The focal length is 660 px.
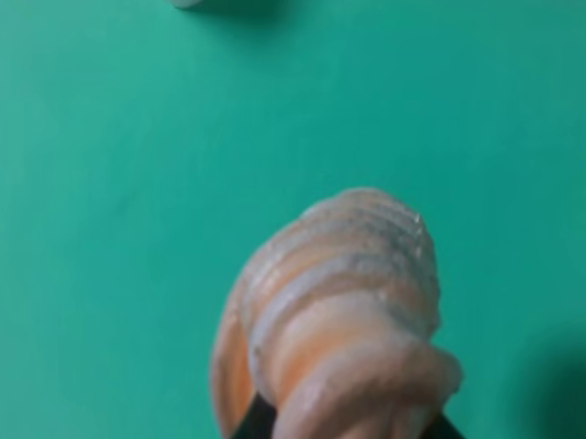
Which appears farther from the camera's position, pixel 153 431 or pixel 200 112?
pixel 200 112

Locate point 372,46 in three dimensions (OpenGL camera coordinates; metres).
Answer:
(0.045, 0.097, -0.370)

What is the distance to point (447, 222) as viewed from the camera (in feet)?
1.04

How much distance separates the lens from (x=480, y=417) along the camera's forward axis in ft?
0.93

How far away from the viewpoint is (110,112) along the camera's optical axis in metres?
0.48

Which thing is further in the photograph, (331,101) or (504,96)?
(331,101)

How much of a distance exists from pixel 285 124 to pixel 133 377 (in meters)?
0.18

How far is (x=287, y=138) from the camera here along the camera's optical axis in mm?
384

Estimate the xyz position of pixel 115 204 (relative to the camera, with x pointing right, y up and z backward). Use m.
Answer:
(-0.119, 0.010, -0.447)

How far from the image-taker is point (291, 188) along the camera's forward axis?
0.37 metres

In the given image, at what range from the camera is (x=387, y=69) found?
360 millimetres

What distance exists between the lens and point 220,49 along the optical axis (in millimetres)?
433

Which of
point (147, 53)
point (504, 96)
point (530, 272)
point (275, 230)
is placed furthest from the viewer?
point (147, 53)

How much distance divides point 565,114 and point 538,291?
83mm

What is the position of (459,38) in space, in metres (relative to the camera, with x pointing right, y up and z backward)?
(0.086, 0.093, -0.342)

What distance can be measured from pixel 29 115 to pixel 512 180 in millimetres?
385

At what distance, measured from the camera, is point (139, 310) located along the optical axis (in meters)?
0.41

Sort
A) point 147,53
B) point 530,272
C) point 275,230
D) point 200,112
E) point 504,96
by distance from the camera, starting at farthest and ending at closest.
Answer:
point 147,53 > point 200,112 > point 275,230 > point 504,96 > point 530,272

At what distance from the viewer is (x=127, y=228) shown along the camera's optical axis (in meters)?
0.43

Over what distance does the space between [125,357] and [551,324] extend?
249mm

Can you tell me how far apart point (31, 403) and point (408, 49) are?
1.072 feet

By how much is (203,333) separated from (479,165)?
0.584 feet
